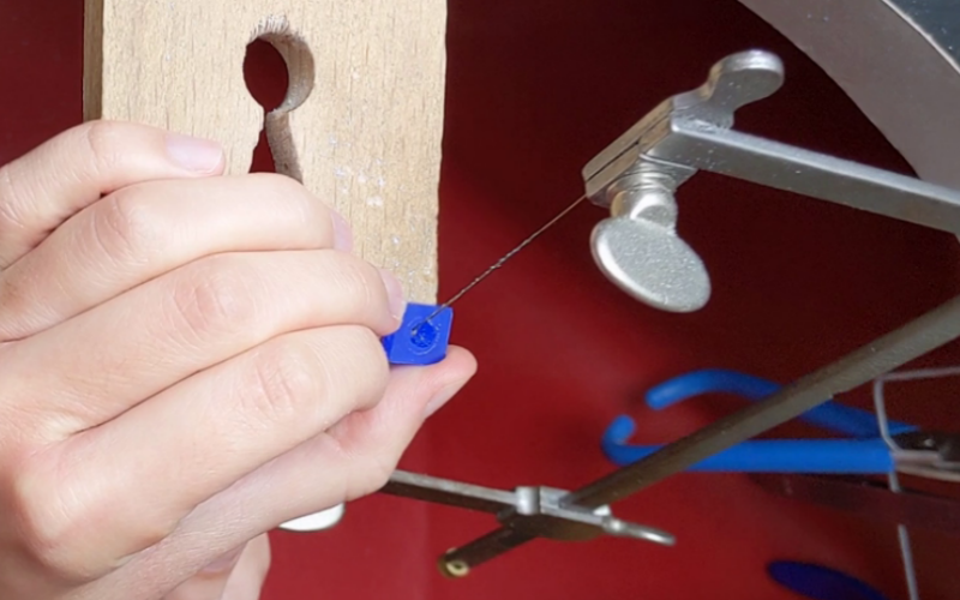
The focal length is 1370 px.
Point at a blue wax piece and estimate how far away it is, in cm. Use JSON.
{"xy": [420, 336], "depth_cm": 27.5}
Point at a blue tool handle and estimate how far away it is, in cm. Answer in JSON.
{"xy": [766, 455], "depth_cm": 42.6}
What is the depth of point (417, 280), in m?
0.275
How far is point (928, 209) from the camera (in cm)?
25.6
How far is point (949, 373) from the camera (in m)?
0.394
